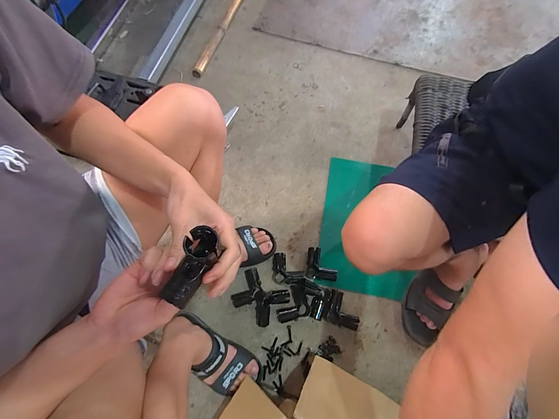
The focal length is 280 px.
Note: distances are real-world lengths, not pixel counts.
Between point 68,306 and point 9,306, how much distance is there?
82mm

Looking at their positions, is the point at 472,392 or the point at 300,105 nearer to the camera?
the point at 472,392

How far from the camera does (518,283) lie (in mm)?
290

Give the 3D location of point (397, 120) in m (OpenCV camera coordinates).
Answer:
(0.401, -0.301, 0.963)

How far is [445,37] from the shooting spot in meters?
1.095

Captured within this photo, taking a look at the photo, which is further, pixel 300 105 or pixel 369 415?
pixel 300 105

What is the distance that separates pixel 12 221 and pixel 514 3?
1765mm

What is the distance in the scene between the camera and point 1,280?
279mm

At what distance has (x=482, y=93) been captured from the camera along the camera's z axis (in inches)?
22.80

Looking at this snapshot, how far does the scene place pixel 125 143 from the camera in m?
0.379

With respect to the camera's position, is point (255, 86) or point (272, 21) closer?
point (255, 86)

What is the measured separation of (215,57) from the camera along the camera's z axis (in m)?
1.031

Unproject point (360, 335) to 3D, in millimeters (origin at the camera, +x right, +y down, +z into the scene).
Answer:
(206, 320, 721)

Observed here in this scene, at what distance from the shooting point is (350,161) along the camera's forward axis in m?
0.900

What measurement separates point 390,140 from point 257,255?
0.588m

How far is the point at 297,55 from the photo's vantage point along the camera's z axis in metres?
1.052

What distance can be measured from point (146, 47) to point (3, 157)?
3.304 feet

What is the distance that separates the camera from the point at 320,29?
1.106 m

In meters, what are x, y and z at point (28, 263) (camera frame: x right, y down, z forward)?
(-0.277, 0.060, 0.313)

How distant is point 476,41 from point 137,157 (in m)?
1.327

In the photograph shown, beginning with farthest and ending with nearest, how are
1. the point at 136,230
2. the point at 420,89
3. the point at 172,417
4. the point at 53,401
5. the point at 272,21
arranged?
1. the point at 272,21
2. the point at 420,89
3. the point at 136,230
4. the point at 172,417
5. the point at 53,401

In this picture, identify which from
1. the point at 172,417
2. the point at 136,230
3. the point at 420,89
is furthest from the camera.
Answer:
the point at 420,89

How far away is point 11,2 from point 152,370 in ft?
1.776
